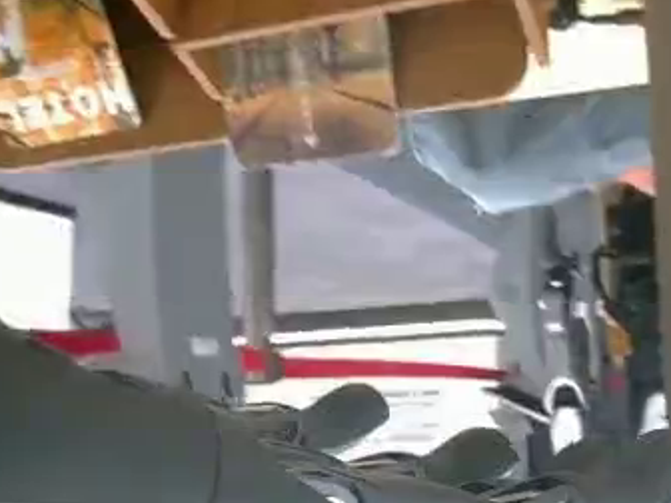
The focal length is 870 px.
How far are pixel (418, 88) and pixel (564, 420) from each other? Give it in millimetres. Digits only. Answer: 2080
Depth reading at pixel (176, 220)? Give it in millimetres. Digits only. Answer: 1546
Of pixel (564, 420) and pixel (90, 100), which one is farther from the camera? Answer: pixel (564, 420)
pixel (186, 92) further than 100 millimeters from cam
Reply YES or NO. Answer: YES.
